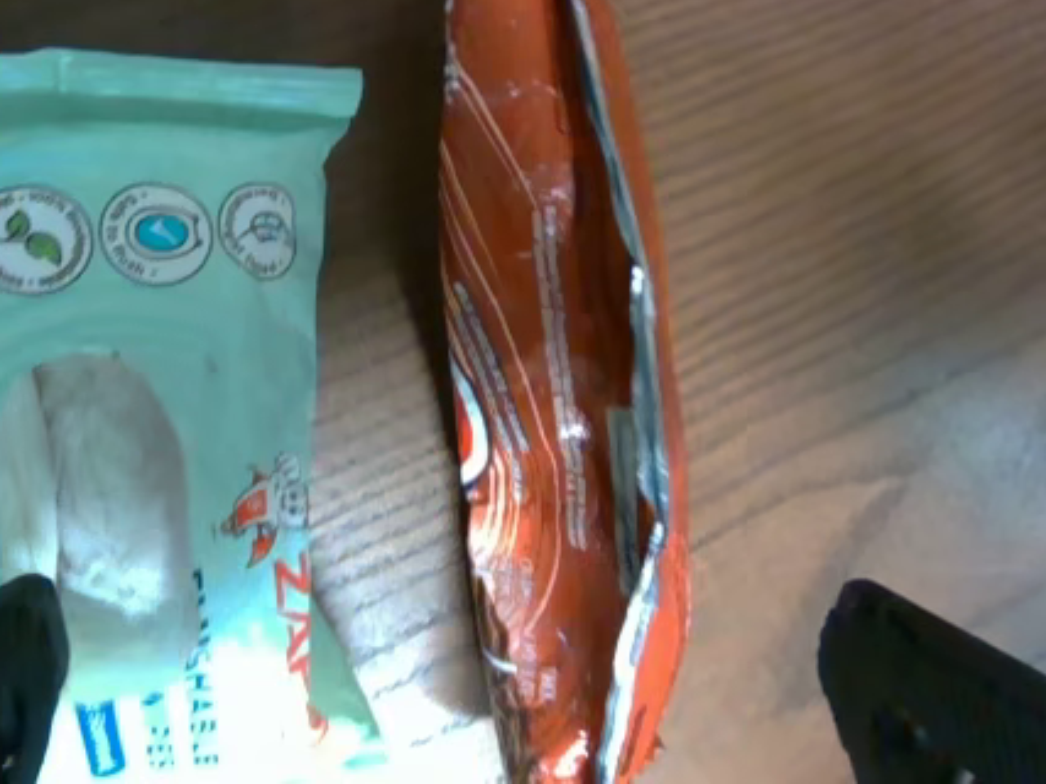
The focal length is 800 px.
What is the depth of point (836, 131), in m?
0.175
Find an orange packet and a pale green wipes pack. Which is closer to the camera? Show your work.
Orange packet: at (557, 270), depth ≈ 12.6 cm
Pale green wipes pack: at (28, 221), depth ≈ 9.6 cm
Depths: 9.6 < 12.6
Closer: pale green wipes pack
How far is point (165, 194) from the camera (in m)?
0.103
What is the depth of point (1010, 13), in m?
0.189
